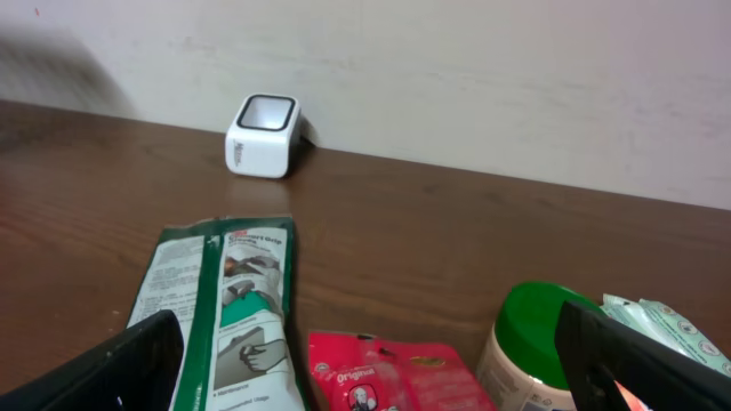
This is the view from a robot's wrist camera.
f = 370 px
[INFO] forward reach from fingertips to the pale mint packet at 645,315 (mm): 151
[INFO] the pale mint packet at 645,315 side-to-side offset from the fingertips (mm; positive means right): +217
